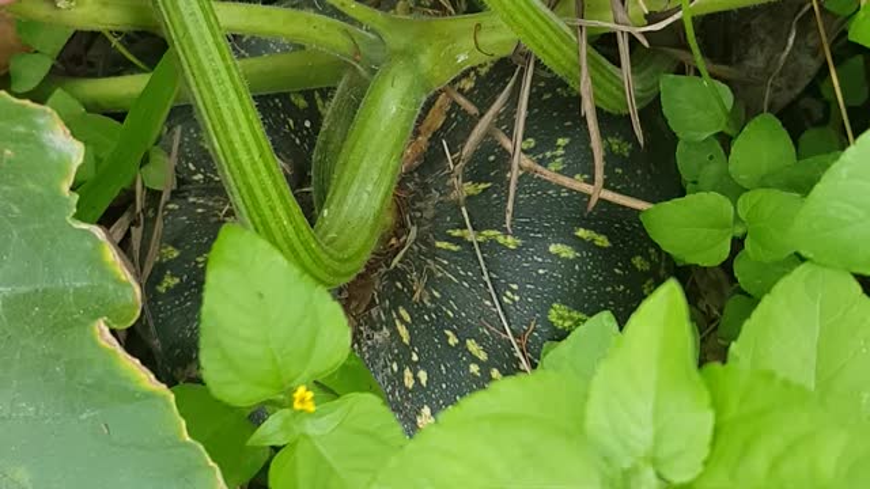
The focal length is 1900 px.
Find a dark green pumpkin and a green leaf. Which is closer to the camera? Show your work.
Dark green pumpkin: pixel (525, 264), depth ≈ 76.0 cm
Green leaf: pixel (651, 394), depth ≈ 47.4 cm
Compare the depths: 47.4 < 76.0
Closer to the camera: green leaf
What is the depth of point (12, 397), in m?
0.600
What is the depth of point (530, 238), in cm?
75.9
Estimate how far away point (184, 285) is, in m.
0.779
